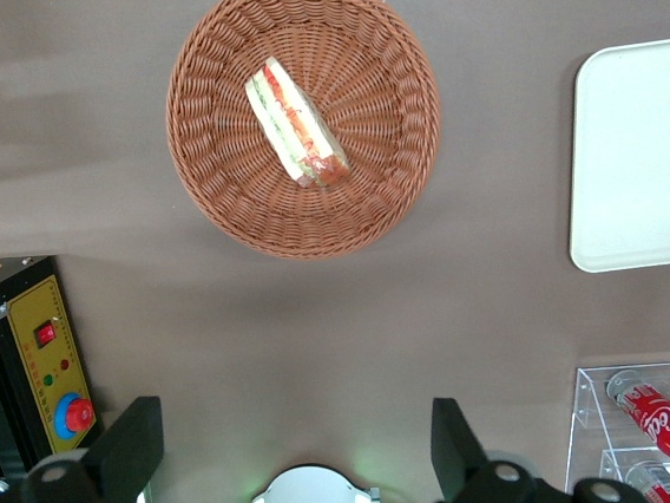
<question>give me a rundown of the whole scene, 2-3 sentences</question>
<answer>A round woven basket with a sandwich in it sits on a grey surface, with a pale rectangular tray to its right. A dark box with a yellow control panel is on the left, and a clear container with red-labelled bottles is at the lower right. Two dark gripper fingers come in from the bottom edge.</answer>
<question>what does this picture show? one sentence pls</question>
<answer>A wrist-camera view of a grey work surface with food, drinks, a pale tray and a control panel around the edges.</answer>
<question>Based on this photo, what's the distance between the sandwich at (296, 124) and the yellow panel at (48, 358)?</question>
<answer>0.429 meters</answer>
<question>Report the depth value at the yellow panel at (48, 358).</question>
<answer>0.567 meters</answer>
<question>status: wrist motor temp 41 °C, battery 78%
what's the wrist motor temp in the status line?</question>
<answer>41 °C</answer>
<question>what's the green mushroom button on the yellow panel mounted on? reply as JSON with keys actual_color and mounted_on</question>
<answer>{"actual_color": "red", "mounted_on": "blue ring"}</answer>
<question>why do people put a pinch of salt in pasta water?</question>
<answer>It seasons the pasta as it cooks.</answer>
